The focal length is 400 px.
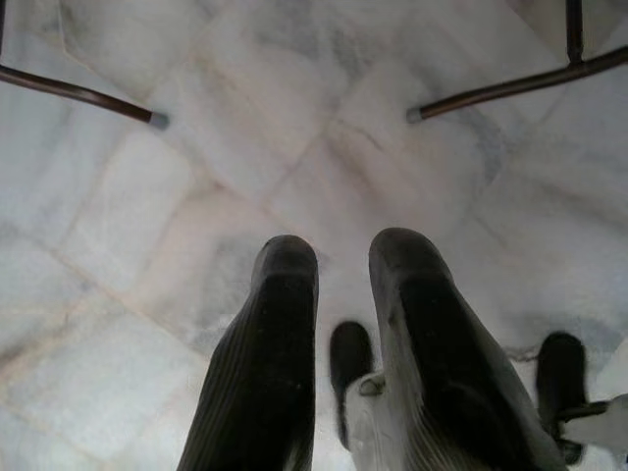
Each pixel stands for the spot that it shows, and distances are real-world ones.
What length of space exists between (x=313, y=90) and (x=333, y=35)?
0.338 ft

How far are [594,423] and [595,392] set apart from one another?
0.147 metres

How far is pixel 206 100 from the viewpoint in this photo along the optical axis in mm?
674

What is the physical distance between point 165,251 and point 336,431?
39.8 centimetres

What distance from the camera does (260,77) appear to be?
677mm

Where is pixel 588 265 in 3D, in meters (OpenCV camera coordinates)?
(0.443, 0.050, 0.647)

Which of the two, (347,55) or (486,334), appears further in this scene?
(347,55)

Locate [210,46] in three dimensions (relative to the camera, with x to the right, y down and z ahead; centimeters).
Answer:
(-18.2, -32.3, 68.1)

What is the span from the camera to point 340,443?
62.5 cm

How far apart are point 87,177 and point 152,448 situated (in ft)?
1.495

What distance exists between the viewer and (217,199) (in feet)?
2.171

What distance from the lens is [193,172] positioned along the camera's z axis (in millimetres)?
665

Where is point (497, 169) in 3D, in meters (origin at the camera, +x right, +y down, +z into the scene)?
(0.300, -0.109, 0.662)

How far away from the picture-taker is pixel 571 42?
1.715 ft

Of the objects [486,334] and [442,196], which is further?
[442,196]

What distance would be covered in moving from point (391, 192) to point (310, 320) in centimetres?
60.4

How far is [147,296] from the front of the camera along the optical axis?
2.133ft

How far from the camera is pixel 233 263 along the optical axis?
25.75 inches

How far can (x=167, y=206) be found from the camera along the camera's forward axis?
66.1 cm

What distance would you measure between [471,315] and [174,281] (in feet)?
2.086

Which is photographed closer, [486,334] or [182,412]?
[486,334]
